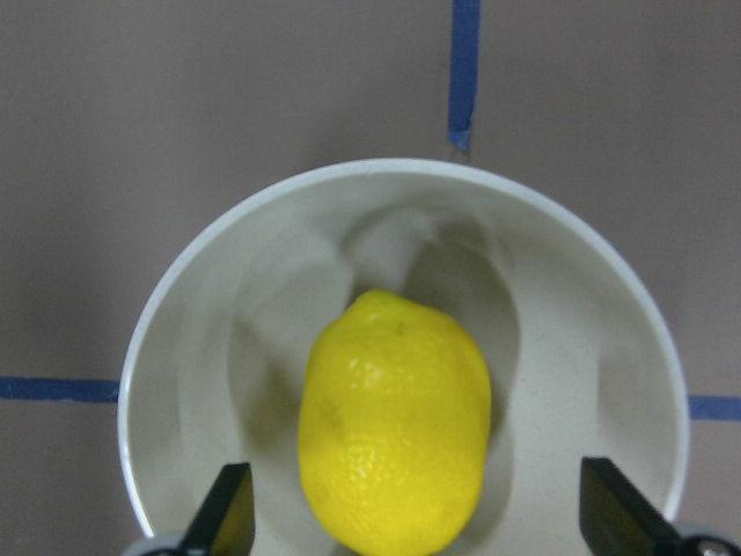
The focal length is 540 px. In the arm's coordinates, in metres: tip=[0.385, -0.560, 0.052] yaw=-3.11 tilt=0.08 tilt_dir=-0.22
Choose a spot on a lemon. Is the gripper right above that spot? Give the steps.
Lemon: at (397, 399)
Going straight down, the gripper lands at: (412, 471)
Error right in the picture ≈ -0.003 m
Error up in the picture ≈ 0.024 m
Picture right, in the arm's axes = (cos(yaw), sin(yaw)) = (cos(-3.11), sin(-3.11)) = (-1.000, -0.032)
Picture up, in the arm's axes = (-sin(yaw), cos(yaw)) = (0.032, -1.000)
Move = error right · picture right + error up · picture up = -0.003 · (-1.000, -0.032) + 0.024 · (0.032, -1.000) = (0.004, -0.024) m
New position = tip + move = (0.385, -0.560) + (0.004, -0.024) = (0.389, -0.584) m
Distance to move = √(0.004² + (-0.024)²) = 0.024 m
Lined up (within 0.02 m)? 0.024 ≥ 0.02, so no
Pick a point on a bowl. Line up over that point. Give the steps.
Bowl: at (567, 327)
Going straight down, the gripper lands at: (412, 471)
Error right in the picture ≈ 0.054 m
Error up in the picture ≈ 0.037 m
Picture right, in the arm's axes = (cos(yaw), sin(yaw)) = (cos(-3.11), sin(-3.11)) = (-1.000, -0.032)
Picture up, in the arm's axes = (-sin(yaw), cos(yaw)) = (0.032, -1.000)
Move = error right · picture right + error up · picture up = 0.054 · (-1.000, -0.032) + 0.037 · (0.032, -1.000) = (-0.053, -0.039) m
New position = tip + move = (0.385, -0.560) + (-0.053, -0.039) = (0.332, -0.599) m
Distance to move = √((-0.053)² + (-0.039)²) = 0.066 m
Lined up before moving (within 0.02 m)? 0.066 ≥ 0.02, so no
